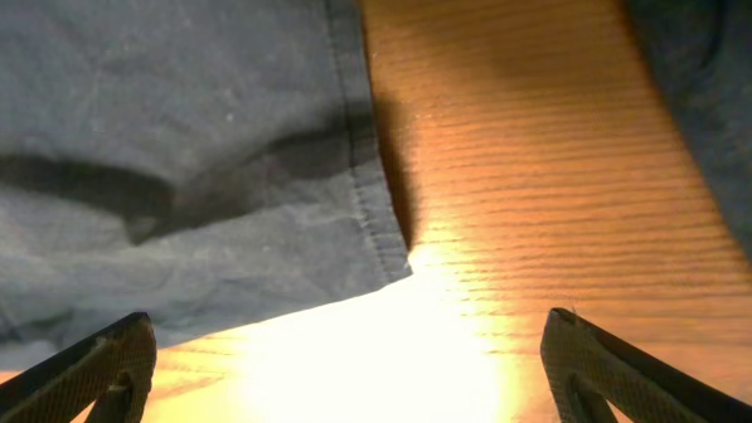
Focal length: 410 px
The distance from the fingertips to the navy cloth near (x=168, y=191) is 5.5 in.
